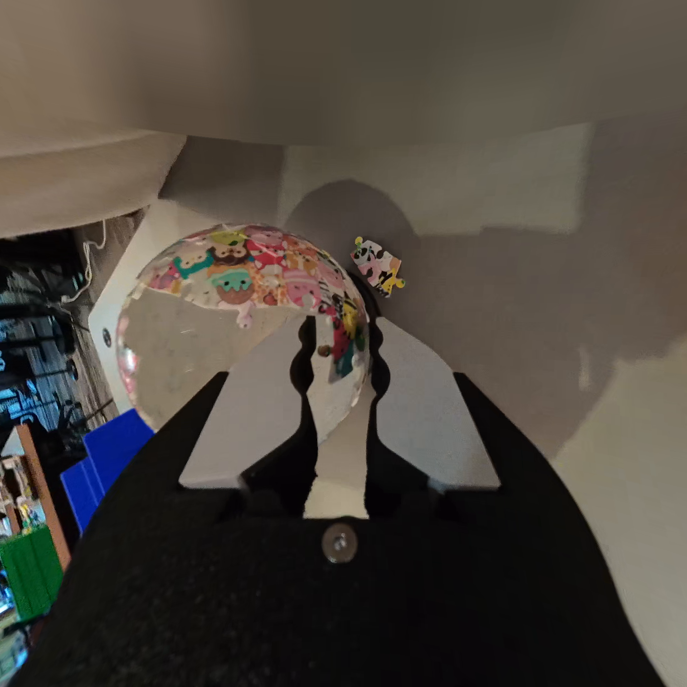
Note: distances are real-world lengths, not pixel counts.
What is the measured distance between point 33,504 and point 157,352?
74.65 inches

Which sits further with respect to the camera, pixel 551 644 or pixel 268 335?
pixel 268 335

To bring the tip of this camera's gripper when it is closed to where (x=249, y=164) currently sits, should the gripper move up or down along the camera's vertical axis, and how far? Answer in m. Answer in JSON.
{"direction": "up", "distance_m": 0.137}

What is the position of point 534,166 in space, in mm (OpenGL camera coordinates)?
(90, 83, -135)

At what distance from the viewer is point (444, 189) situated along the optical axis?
159mm

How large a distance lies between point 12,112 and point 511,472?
284 millimetres

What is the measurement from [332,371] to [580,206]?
133mm

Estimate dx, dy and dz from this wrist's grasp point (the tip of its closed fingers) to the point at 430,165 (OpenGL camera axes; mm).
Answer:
(49, 89, -18)

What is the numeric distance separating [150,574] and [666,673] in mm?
247

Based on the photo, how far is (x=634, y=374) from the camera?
0.424 feet

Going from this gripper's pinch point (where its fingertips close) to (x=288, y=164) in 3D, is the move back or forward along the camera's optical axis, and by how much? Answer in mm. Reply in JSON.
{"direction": "forward", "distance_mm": 72}

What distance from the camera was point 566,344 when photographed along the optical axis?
0.462 feet

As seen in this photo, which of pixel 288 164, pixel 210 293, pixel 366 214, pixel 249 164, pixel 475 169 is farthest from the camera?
pixel 249 164

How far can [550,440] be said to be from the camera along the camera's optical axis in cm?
15.2

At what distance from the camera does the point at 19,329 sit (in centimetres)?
330.7

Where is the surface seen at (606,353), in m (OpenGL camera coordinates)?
(0.122, -0.005, -0.133)

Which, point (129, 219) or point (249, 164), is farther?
point (129, 219)

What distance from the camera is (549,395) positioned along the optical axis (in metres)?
0.149

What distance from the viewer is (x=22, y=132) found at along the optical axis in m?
0.167

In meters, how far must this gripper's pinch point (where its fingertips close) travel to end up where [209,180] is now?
0.229

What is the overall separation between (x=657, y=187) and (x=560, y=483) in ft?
0.434

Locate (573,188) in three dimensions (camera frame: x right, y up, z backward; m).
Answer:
(0.103, 0.070, -0.129)

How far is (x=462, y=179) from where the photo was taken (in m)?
0.153

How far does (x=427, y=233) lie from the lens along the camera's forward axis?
6.63 inches

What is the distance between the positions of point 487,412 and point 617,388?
102 millimetres

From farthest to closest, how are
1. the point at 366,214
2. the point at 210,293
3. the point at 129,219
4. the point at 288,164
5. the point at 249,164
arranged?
the point at 129,219, the point at 249,164, the point at 288,164, the point at 366,214, the point at 210,293

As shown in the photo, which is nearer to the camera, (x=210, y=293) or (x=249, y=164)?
(x=210, y=293)
